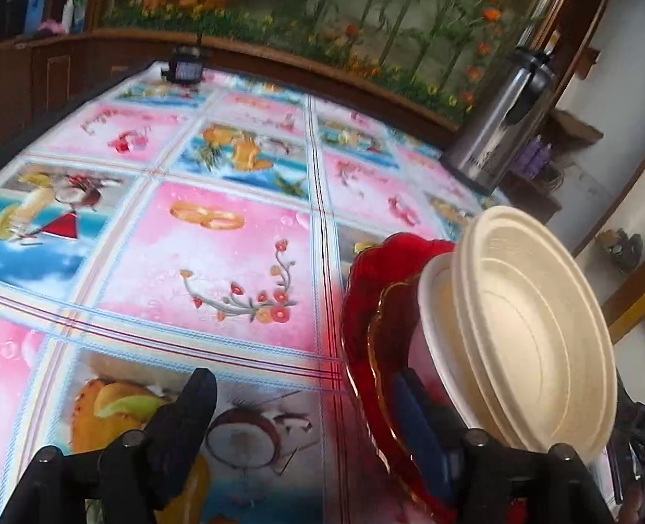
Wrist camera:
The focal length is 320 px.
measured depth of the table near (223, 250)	0.20 metres
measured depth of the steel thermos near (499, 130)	0.48 metres
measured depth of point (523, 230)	0.17 metres
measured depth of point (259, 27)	1.00 metres
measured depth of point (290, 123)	0.42 metres
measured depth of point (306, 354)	0.17 metres
